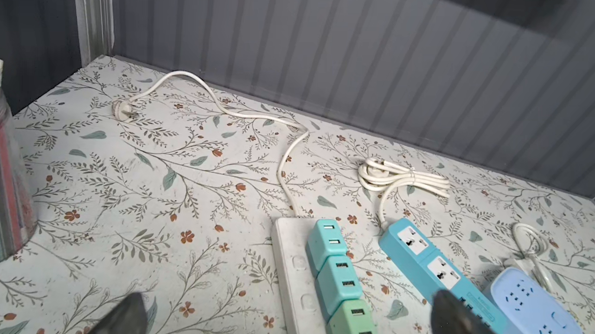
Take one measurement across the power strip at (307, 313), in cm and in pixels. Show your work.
Real span ≈ 3.7 cm
Edge pixels: (285, 317), (321, 311)
Span in the image = √((321 − 285)² + (317 − 311)²) = 36 px
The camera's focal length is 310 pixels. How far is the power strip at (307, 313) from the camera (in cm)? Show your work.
Depth = focal length × real span ÷ span in the image = 310 × 3.7 ÷ 36 = 31.9 cm
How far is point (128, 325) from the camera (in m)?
0.085
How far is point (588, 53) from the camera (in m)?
0.588
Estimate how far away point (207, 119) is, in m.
0.555
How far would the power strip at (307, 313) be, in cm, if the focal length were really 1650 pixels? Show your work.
Depth = focal length × real span ÷ span in the image = 1650 × 3.7 ÷ 36 = 169.6 cm
